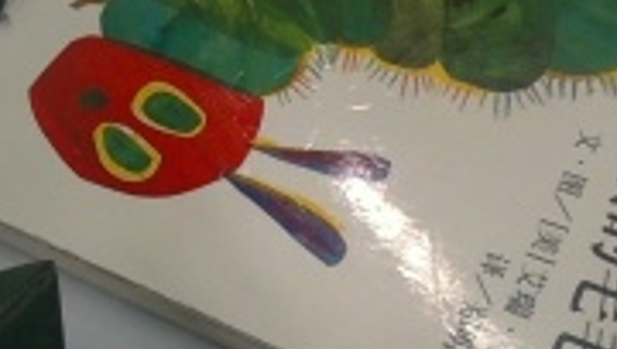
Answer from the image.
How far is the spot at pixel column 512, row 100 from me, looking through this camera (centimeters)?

11.8 cm

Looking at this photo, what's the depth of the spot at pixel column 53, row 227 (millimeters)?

116 mm

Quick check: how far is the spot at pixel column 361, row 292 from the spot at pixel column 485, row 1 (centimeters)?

5.9 cm

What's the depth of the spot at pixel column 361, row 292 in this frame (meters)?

0.103 m

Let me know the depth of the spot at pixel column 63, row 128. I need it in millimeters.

126 mm

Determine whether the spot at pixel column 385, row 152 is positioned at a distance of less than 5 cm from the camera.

nope

